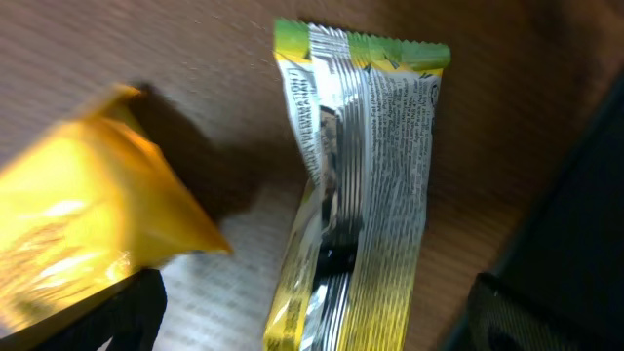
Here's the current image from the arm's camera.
Q: Work out how far point (555, 225) is from the camera's viewpoint. In cm, please.
A: About 12.5 centimeters.
Q: Say how far point (195, 190) is from point (291, 77). In cm, please.
A: About 5.3 centimeters.
Q: Where along the depth axis is point (182, 232), counting from the camera, in cm?
A: About 9.2 centimeters.
Q: What distance separates point (555, 225) from point (182, 232), in cm?
A: About 13.9 centimeters.
Q: depth of point (399, 275)
In cm, please.
A: About 10.3 centimeters.
Q: What's the depth of point (123, 212) in this frame, in cm?
A: About 8.5 centimeters.
Q: Compare the depth of point (195, 190) and point (291, 77); which is closer to the camera?
A: Point (291, 77).
